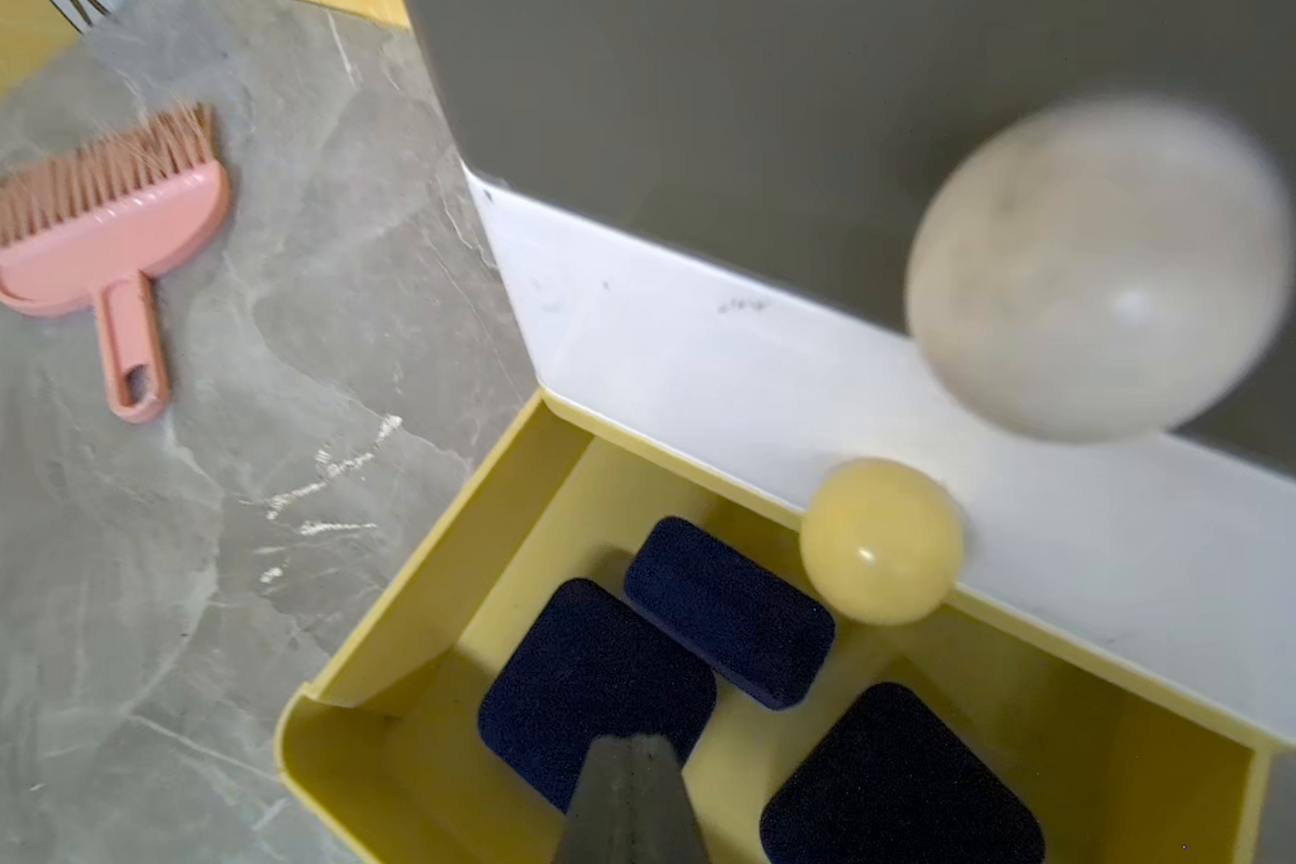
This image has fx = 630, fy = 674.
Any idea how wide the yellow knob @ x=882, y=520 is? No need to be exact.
about 1 inch
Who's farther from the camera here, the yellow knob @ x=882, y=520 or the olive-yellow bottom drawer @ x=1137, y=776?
the olive-yellow bottom drawer
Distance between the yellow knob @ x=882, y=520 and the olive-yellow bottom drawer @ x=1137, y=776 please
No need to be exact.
about 5 inches
